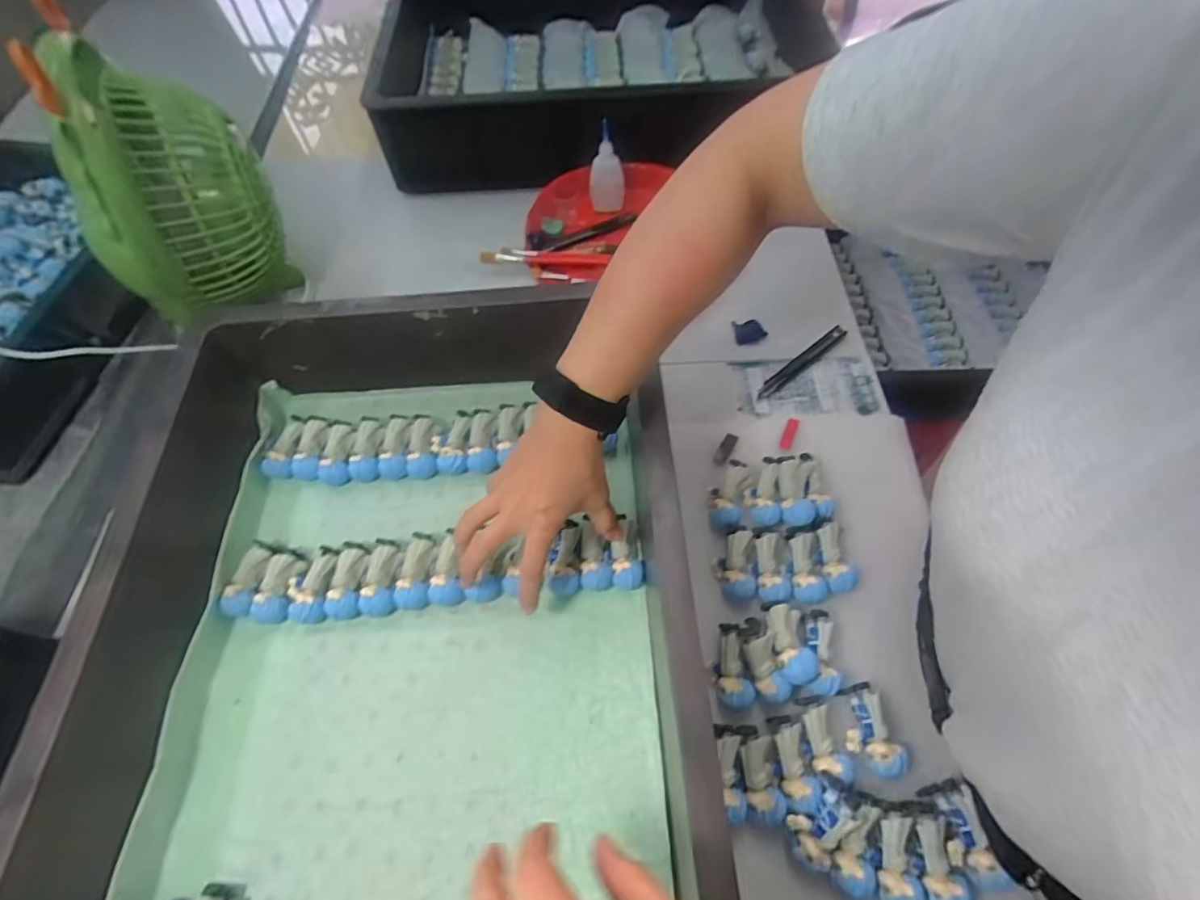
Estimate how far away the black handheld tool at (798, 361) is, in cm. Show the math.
Edge pixels: (756, 398), (845, 329)
Actual size across the view ≈ 12.2 cm
Apparent size = √((845 − 756)² + (398 − 329)²) = 113 px
Focal length ≈ 530 px
Distance = focal length × actual size / apparent size = 530 × 12.2 / 113 = 57.2 cm
